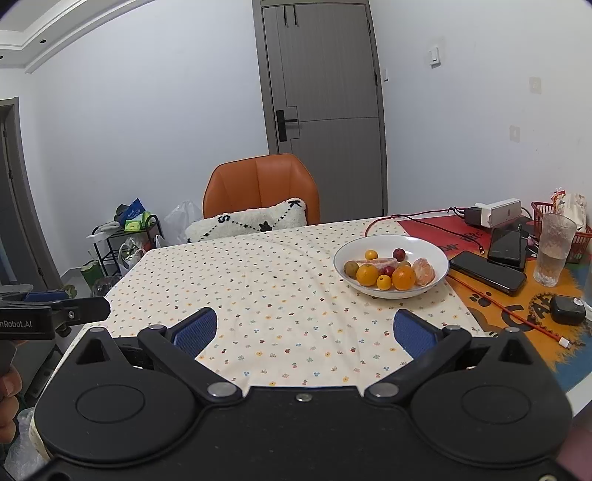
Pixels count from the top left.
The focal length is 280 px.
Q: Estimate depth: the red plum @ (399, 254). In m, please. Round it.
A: 0.52 meters
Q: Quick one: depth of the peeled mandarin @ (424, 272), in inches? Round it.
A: 17 inches
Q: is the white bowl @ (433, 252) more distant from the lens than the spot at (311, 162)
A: No
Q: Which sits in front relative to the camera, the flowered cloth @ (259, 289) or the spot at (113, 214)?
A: The flowered cloth @ (259, 289)
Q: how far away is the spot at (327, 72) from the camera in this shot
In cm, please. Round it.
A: 174 centimeters
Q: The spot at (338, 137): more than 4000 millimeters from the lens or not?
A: No
